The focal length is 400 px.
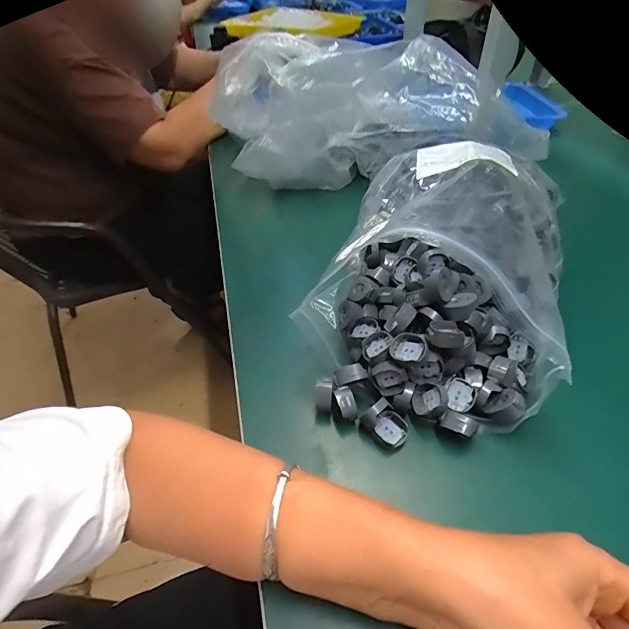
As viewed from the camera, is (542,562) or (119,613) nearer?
(542,562)

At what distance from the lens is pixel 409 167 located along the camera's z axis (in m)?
0.424

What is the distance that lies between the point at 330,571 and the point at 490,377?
20.5cm

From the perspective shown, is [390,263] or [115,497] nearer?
[115,497]

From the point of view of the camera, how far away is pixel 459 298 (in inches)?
13.19

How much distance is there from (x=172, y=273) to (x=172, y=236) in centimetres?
14.6

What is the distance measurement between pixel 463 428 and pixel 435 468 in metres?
0.038

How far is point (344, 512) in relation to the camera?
0.721 ft

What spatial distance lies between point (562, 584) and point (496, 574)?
3.0 cm

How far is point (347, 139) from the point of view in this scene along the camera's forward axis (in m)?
0.522

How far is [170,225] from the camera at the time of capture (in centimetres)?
101.5

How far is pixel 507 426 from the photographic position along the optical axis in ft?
1.014

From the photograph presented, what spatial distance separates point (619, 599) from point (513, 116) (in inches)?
21.42

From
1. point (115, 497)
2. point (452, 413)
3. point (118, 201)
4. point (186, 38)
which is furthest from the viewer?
point (186, 38)

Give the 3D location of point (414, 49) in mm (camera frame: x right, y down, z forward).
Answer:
(130, -343, 517)

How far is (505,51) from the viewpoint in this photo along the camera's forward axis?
0.581 metres

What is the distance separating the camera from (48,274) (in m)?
1.007

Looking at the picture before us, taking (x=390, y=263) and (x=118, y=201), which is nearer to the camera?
(x=390, y=263)

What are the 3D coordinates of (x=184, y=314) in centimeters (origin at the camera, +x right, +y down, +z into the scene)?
(-44.1, -0.1, 135.6)

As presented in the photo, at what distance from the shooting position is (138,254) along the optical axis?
105.2 cm

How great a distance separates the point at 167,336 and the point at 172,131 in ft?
2.882

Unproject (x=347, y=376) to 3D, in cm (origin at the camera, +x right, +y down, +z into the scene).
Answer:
(2.7, 5.1, 32.8)

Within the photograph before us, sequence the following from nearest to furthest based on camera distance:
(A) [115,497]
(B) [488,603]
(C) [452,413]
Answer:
(B) [488,603] < (A) [115,497] < (C) [452,413]
